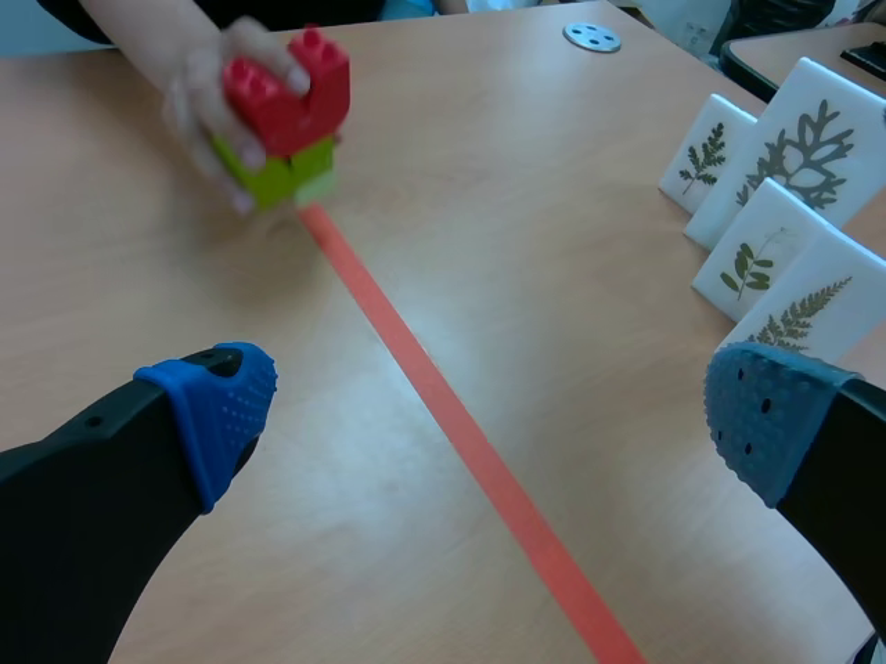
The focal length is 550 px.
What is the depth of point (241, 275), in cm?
35.5
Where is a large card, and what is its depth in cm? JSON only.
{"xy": [810, 145], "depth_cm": 36.9}
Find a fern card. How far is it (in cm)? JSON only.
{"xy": [817, 306], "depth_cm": 32.0}
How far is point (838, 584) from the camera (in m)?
0.291
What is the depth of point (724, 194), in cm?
43.2
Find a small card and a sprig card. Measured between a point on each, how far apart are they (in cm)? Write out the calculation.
Small card: at (709, 154), depth ≈ 45.2 cm
Sprig card: at (760, 252), depth ≈ 37.6 cm
Offset in the image plane ≈ 9.5 cm
Depth offset = 45.2 - 37.6 = 7.6 cm
Total distance = sqrt(offset in the image plane^2 + depth offset^2) = sqrt(9.5^2 + 7.6^2) = 12.2 cm
